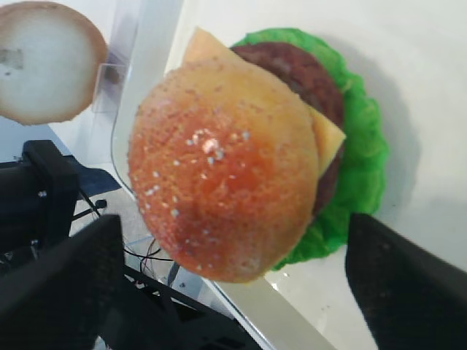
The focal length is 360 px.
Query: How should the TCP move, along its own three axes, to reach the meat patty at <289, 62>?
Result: 22 millimeters right; 54 millimeters up; 42 millimeters forward
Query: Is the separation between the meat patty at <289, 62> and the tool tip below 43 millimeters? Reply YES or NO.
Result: NO
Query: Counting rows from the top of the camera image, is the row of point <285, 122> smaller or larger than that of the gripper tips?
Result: smaller
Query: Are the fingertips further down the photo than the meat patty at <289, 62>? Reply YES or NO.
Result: YES
